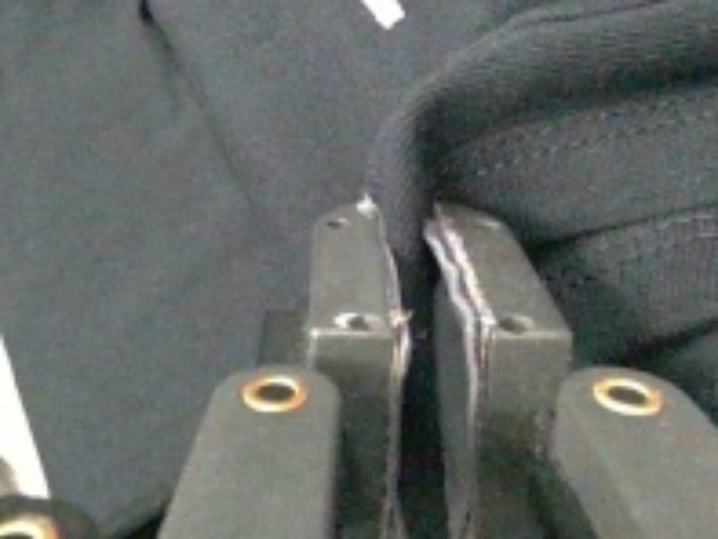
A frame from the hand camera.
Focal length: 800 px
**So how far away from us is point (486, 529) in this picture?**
Approximately 8.1 cm.

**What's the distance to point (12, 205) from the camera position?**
Approximately 19.2 cm.

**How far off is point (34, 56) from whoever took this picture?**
Approximately 20.4 cm.

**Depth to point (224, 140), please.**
Approximately 16.6 cm.

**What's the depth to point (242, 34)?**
Approximately 16.6 cm.

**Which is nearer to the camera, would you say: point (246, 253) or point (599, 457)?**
Point (599, 457).

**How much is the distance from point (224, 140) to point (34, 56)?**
Approximately 7.6 cm.

